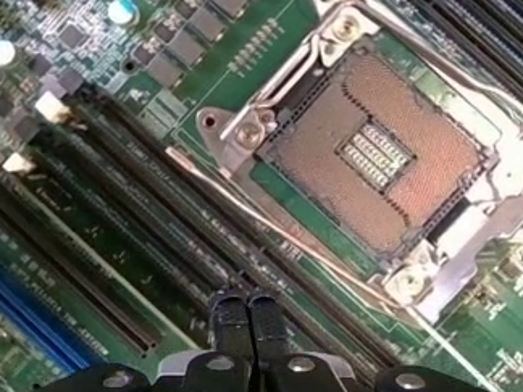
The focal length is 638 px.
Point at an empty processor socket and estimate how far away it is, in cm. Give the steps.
Location: (378, 154)
Edges: (305, 94), (443, 213)
Size in the image = √((443 − 305)² + (213 − 94)²) = 182 px
True size ≈ 5.8 cm
Distance from the camera = focal length × true size ÷ size in the image = 638 × 5.8 ÷ 182 = 20.3 cm
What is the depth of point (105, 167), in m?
0.210
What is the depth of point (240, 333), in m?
0.133
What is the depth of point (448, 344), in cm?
20.5
